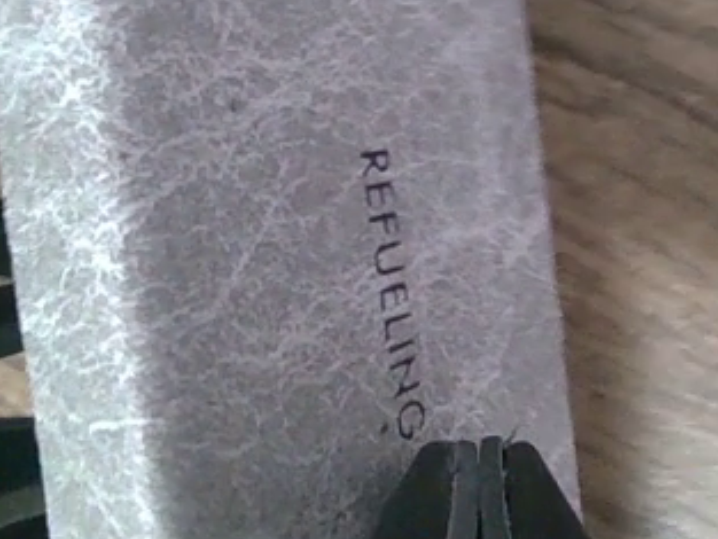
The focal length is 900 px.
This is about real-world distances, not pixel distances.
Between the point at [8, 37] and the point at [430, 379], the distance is 2 in.
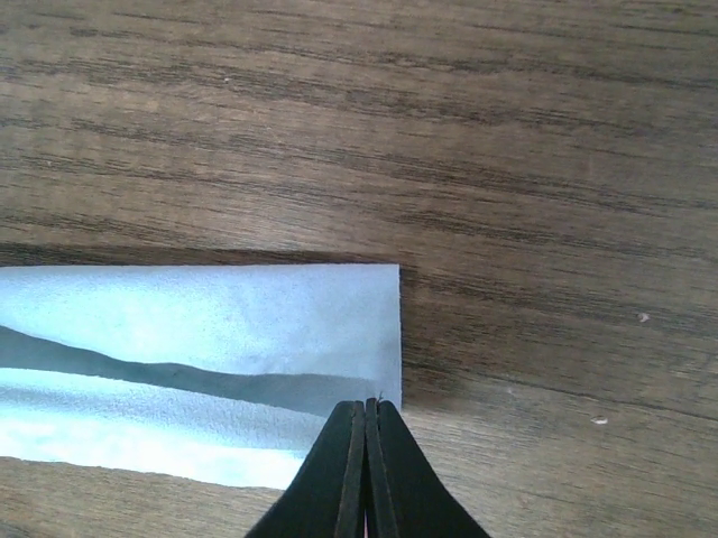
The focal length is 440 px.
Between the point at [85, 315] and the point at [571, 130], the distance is 5 in.
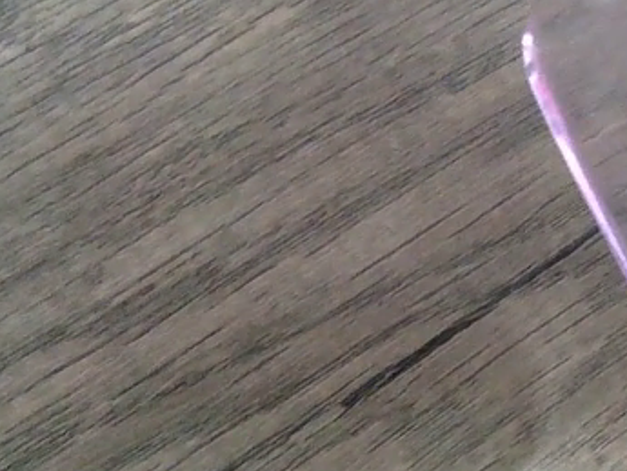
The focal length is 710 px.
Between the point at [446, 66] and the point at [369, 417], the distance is 2 in.
